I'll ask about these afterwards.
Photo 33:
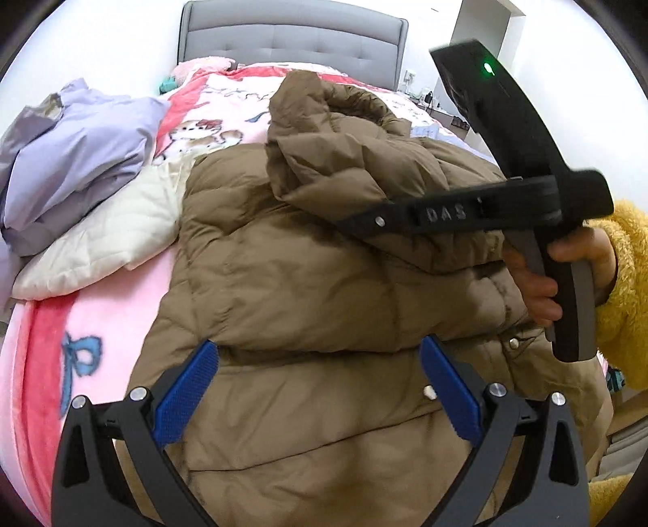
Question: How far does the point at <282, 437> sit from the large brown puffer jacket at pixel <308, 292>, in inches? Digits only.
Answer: 3.6

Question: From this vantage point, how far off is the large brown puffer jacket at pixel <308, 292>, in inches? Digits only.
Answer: 6.1

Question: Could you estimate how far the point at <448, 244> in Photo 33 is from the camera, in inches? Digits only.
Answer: 5.9

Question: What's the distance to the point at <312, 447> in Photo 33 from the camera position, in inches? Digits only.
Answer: 4.6

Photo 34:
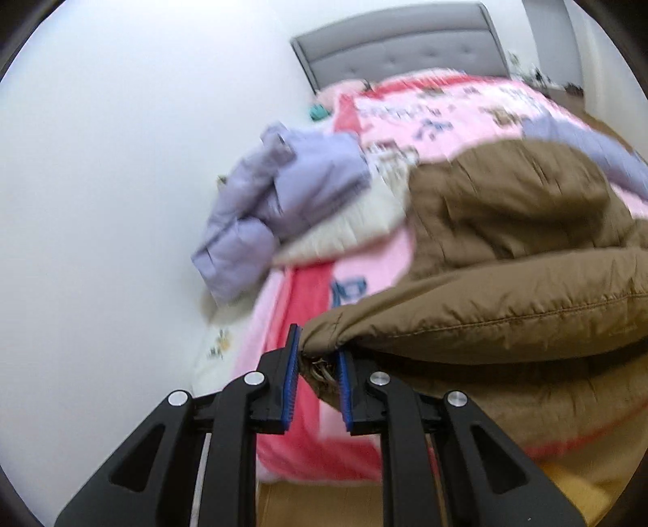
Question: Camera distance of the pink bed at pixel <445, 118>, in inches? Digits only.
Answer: 27.9

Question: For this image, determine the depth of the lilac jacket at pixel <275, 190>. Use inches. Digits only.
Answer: 16.9

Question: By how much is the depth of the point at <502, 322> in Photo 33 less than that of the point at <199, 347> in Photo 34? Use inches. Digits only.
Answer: 14.1

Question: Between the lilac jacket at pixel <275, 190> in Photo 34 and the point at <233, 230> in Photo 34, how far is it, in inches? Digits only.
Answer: 4.4

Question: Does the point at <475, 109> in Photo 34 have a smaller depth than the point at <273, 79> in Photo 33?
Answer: yes

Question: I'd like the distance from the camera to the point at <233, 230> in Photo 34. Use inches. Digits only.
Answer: 17.8

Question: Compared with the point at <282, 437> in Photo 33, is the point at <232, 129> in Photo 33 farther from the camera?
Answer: yes

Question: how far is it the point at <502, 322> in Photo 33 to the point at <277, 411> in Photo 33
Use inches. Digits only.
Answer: 8.1

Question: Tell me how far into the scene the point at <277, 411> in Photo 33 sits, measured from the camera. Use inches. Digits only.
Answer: 5.1

